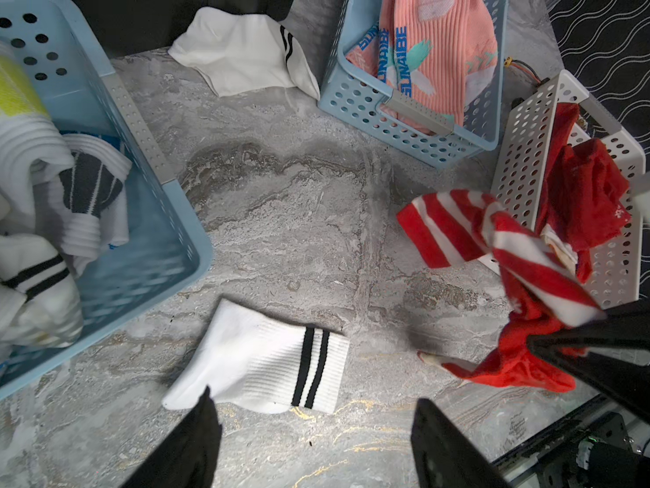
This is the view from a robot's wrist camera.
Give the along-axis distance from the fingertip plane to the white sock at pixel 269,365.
0.140 m
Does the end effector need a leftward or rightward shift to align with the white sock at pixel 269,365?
left
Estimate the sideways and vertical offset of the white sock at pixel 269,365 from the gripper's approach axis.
left: 0.045 m; down: 0.128 m
